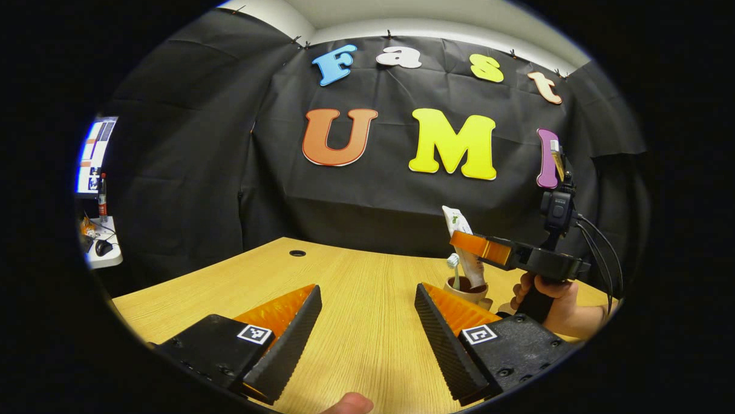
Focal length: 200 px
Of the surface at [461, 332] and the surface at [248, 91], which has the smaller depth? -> the surface at [461, 332]
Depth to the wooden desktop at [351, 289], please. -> approximately 36.5 cm
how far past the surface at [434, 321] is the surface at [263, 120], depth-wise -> approximately 55.2 cm
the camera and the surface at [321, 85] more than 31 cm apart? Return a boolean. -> true
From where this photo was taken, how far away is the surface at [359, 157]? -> approximately 68.0 cm
